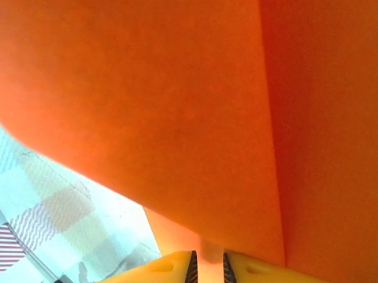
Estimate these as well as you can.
estimated depth of the spot at pixel column 142, row 137: 0.07 meters.
the orange paper at column 196, row 101 distance to camera: 0.06 meters.
depth of the spot at pixel column 292, row 264: 0.07 meters.
distance from camera to the spot at pixel column 121, row 77: 0.06 meters.
the spot at pixel column 292, row 264 / the orange paper at column 196, row 101 distance: 0.05 meters.
depth of the spot at pixel column 137, row 169: 0.07 meters.
depth at the spot at pixel column 111, row 82: 0.06 meters.
range to the spot at pixel column 316, row 220: 0.06 meters.
